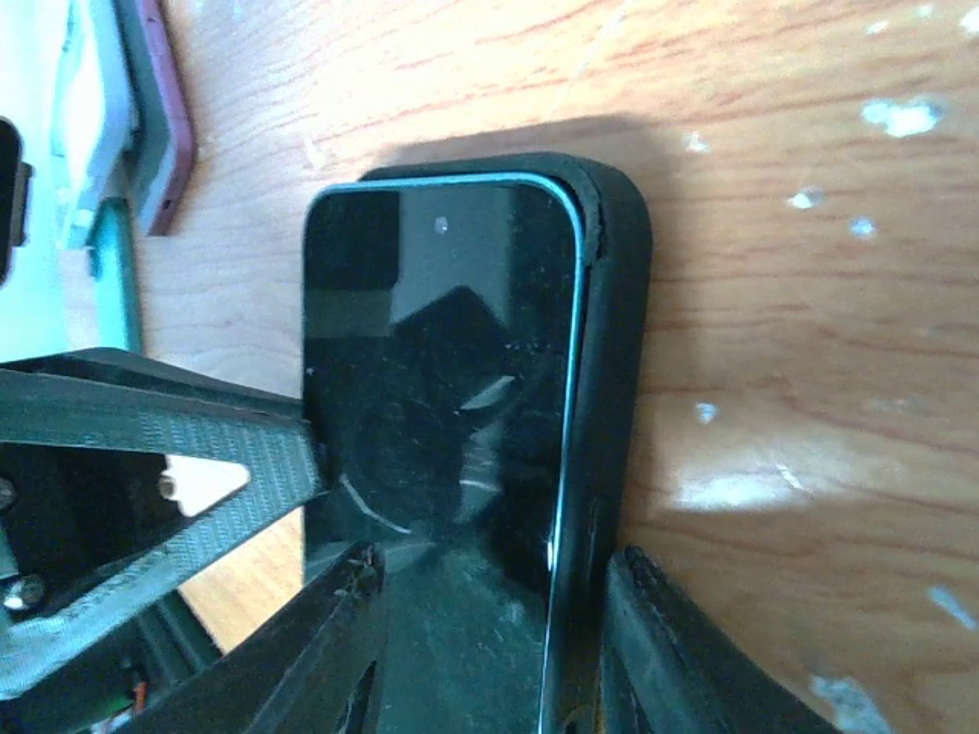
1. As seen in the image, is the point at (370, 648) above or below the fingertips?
The point at (370, 648) appears below the fingertips in the image.
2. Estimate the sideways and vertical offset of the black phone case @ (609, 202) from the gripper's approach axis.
The gripper should go 1.5 centimetres to the right and 5.5 centimetres up.
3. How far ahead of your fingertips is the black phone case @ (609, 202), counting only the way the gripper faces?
Approximately 1.3 centimetres.
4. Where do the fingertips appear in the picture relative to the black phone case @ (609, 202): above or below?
The fingertips appear below the black phone case @ (609, 202) in the picture.
